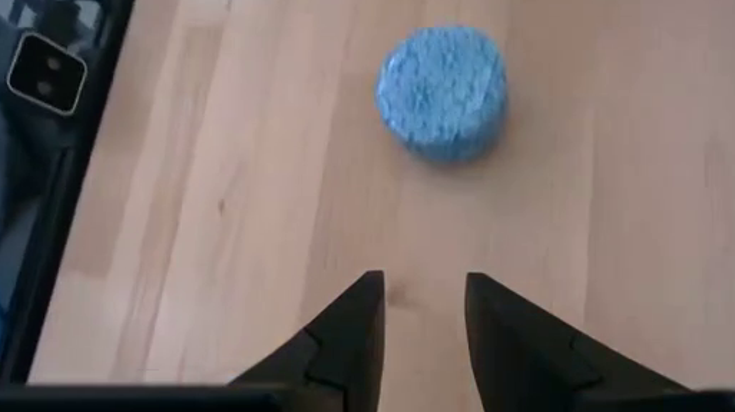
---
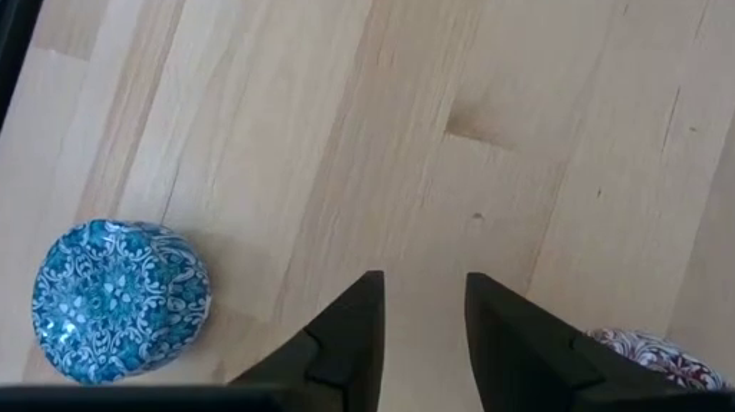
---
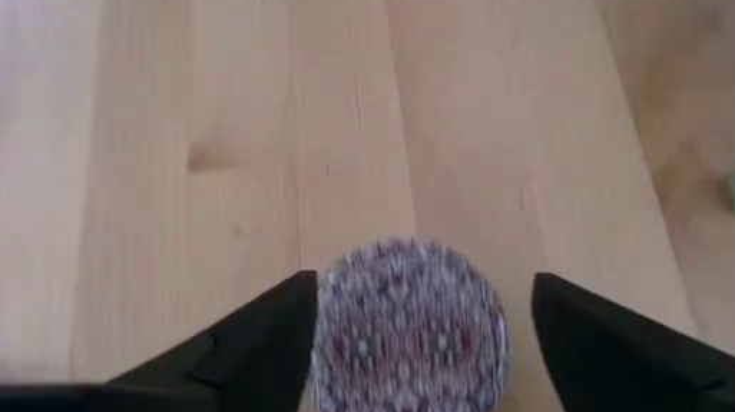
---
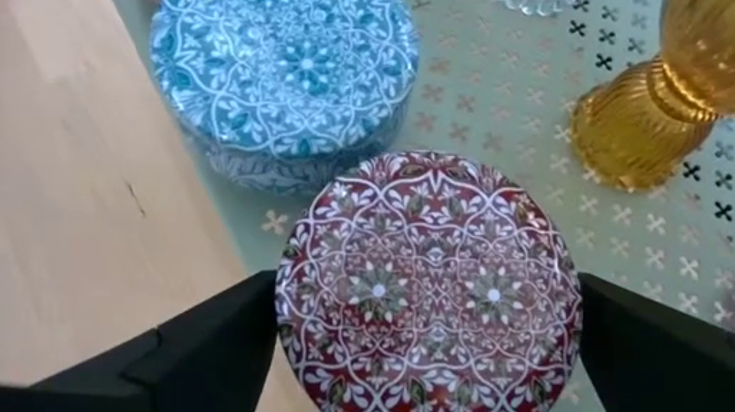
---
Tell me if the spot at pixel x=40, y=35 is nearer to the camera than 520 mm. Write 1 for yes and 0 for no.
1
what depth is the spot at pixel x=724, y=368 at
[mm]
61 mm
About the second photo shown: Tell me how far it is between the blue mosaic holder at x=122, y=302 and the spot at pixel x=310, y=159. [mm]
86 mm
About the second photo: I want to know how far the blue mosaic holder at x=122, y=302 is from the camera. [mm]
167 mm
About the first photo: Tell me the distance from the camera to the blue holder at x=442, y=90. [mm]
205 mm
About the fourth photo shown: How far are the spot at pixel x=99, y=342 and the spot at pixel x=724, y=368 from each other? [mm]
259 mm
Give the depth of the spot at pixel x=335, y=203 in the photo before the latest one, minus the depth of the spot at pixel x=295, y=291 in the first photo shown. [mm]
-63 mm
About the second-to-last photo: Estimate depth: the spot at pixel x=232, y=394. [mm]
63 mm
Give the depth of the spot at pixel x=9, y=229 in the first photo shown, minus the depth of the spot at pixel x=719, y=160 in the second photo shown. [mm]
182 mm
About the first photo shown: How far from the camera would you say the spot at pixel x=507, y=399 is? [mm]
77 mm
